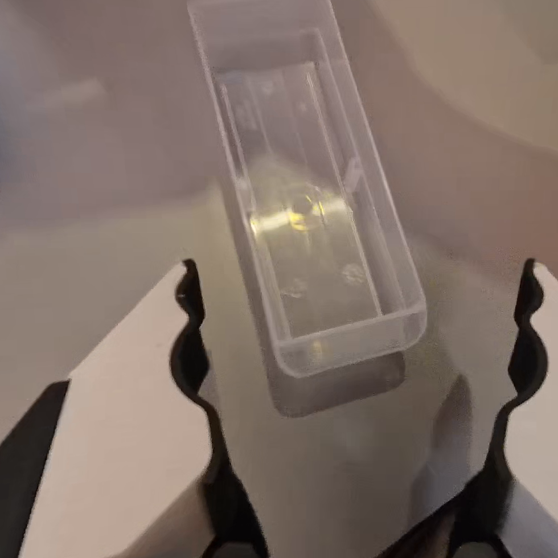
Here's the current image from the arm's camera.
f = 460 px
Out of the point at (94,250) and the point at (403,529), which one is the farther away? Return JSON. Answer: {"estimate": "point at (94,250)"}
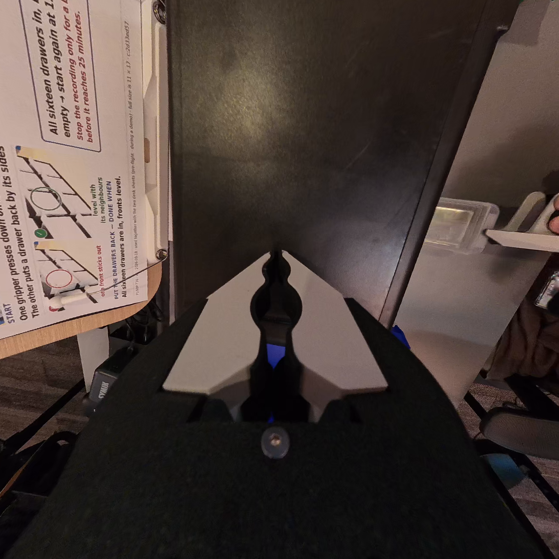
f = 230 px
Out of the point at (475,93) and the printed instruction sheet at (69,181), which one is the farther away? Return JSON. Answer: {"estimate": "printed instruction sheet at (69,181)"}
